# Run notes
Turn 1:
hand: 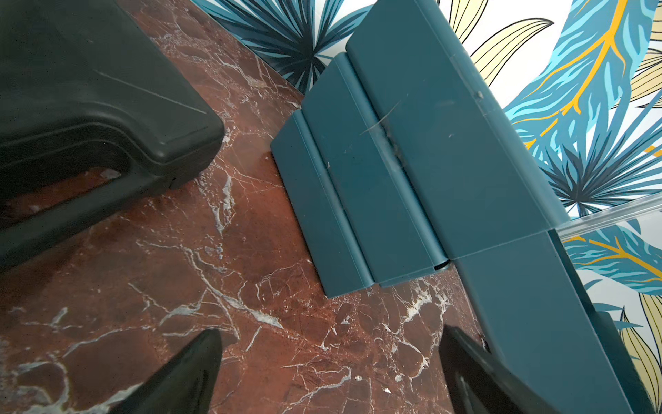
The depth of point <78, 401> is 5in.
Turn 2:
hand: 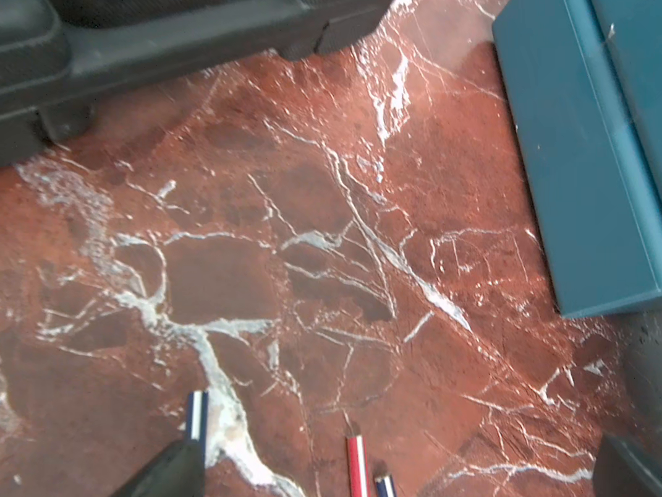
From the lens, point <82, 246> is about 7in away.
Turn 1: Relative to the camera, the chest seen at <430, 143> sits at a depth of 7in.
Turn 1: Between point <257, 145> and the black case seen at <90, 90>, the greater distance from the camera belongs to point <257, 145>.
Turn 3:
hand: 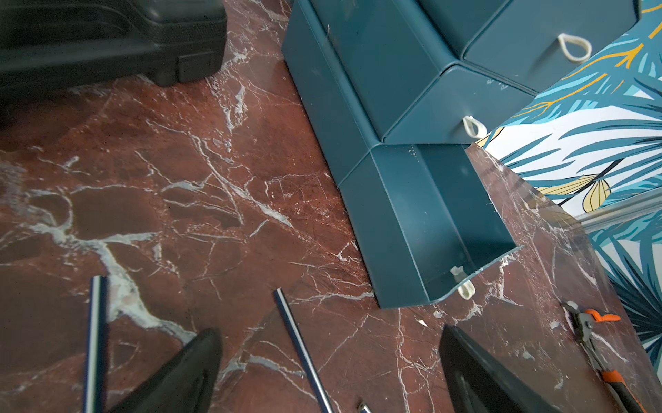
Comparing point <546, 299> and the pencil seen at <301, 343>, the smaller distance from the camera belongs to the pencil seen at <301, 343>.
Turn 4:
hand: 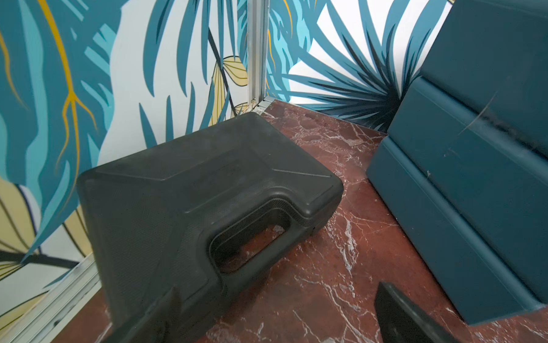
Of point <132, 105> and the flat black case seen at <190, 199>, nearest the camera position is the flat black case seen at <190, 199>.
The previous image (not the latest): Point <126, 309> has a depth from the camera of 5in.
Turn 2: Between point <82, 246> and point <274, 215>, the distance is 3in.
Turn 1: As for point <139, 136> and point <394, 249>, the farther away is point <394, 249>.
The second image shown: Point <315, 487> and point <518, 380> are 4in apart.
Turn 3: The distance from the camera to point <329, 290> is 8in.
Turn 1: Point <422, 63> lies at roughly 7in from the camera.
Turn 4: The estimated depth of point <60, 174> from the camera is 8in.
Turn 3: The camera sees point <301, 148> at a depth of 10in.
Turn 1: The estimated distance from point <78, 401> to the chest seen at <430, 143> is 11in.
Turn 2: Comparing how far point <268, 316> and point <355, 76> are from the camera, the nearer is point <268, 316>.
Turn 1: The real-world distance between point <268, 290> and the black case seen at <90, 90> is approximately 8in.
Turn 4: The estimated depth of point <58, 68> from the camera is 7in.
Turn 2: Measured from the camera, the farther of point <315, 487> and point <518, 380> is point <518, 380>.
